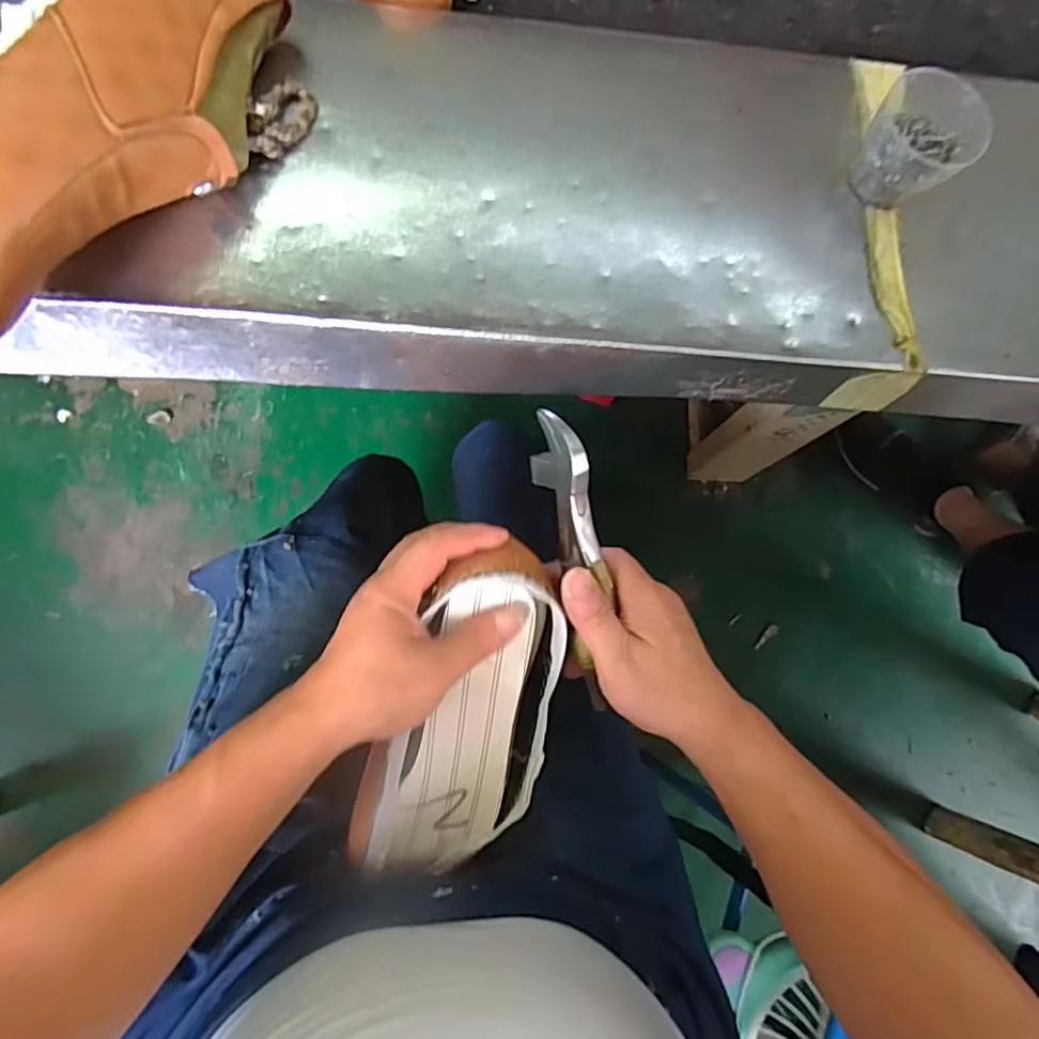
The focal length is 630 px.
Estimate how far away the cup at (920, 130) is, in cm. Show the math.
Endpoints: (967, 80), (873, 207)
Real size ≈ 9.4 cm
Size in the image = √((967 − 873)² + (207 − 80)²) = 158 px
Distance = focal length × real size ÷ size in the image = 630 × 9.4 ÷ 158 = 37.5 cm
